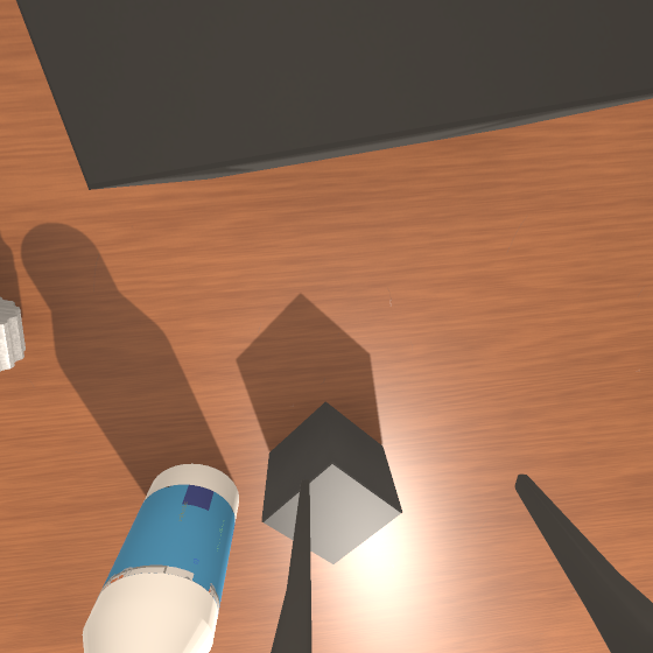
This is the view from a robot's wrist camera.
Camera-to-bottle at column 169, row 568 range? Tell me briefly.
15.5 centimeters from the camera.
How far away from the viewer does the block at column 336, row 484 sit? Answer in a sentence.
It's 16.1 centimeters away.
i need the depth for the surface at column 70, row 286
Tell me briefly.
Around 16.6 centimeters.
